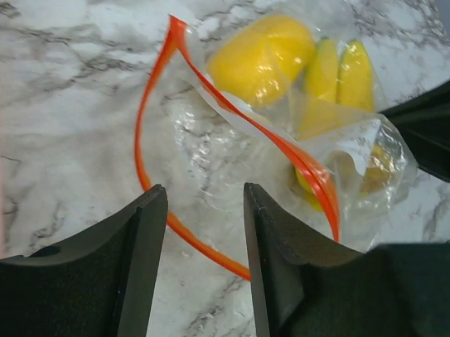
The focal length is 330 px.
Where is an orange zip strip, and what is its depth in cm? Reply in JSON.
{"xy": [230, 265], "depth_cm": 26.1}
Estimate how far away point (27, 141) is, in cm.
20.8
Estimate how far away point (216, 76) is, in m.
0.255
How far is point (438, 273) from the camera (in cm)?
3.2
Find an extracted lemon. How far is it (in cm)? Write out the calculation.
Position in the image: (258, 64)
Endpoints: (238, 33), (290, 85)
Apparent span = sqrt((290 - 238)^2 + (85 - 33)^2) = 74 px
True span: about 6.1 cm
Depth = focal length * true span / apparent span = 330 * 6.1 / 74 = 27.2 cm
